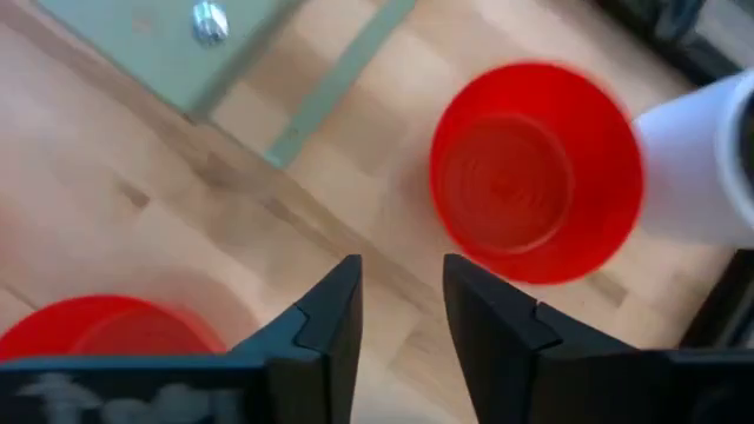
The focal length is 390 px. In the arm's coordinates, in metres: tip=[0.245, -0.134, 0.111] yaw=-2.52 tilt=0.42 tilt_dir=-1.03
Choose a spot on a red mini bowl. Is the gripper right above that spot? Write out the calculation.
Red mini bowl: pixel (537, 170)
Spot straight below the gripper: (383, 252)
Offset right in the image ≈ 0.101 m
Offset up in the image ≈ 0.053 m
Image right, in the arm's axes = (cos(yaw), sin(yaw)) = (cos(-2.52), sin(-2.52)) = (-0.813, -0.582)
Image up, in the arm's axes = (-sin(yaw), cos(yaw)) = (0.582, -0.813)
Move = offset right × image right + offset up × image up = 0.101 × (-0.813, -0.582) + 0.053 × (0.582, -0.813) = (-0.051, -0.102) m
New position = tip + move = (0.245, -0.134) + (-0.051, -0.102) = (0.194, -0.236) m
Distance to move = √((-0.051)² + (-0.102)²) = 0.114 m
Lined up (within 0.02 m)? 0.114 ≥ 0.02, so no
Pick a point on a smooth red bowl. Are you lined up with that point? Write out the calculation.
Smooth red bowl: pixel (119, 325)
Spot straight below the gripper: (383, 252)
Offset right in the image ≈ -0.151 m
Offset up in the image ≈ -0.042 m
Image right, in the arm's axes = (cos(yaw), sin(yaw)) = (cos(-2.52), sin(-2.52)) = (-0.813, -0.582)
Image up, in the arm's axes = (-sin(yaw), cos(yaw)) = (0.582, -0.813)
Move = offset right × image right + offset up × image up = -0.151 × (-0.813, -0.582) + (-0.042) × (0.582, -0.813) = (0.098, 0.122) m
New position = tip + move = (0.245, -0.134) + (0.098, 0.122) = (0.343, -0.012) m
Distance to move = √(0.098² + 0.122²) = 0.156 m
Lined up (within 0.02 m)? 0.156 ≥ 0.02, so no
